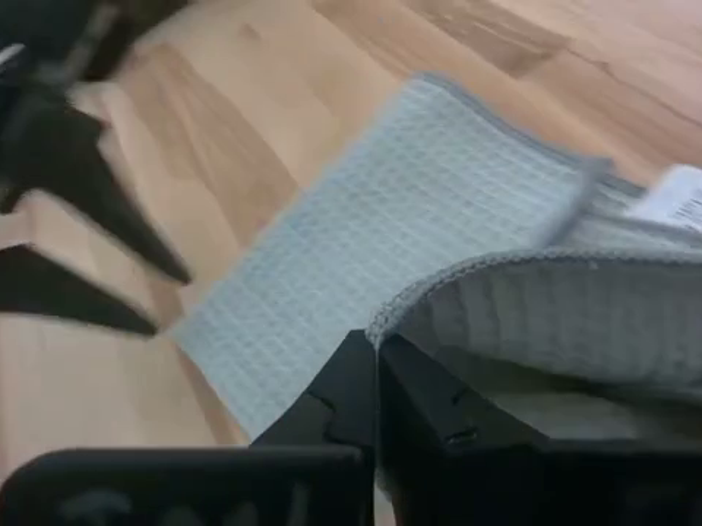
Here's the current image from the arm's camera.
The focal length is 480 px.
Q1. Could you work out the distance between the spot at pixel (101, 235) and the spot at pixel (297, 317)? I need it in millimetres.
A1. 162 mm

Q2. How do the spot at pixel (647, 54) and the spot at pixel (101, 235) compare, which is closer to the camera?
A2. The spot at pixel (647, 54)

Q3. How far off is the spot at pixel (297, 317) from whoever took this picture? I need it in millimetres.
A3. 232 mm

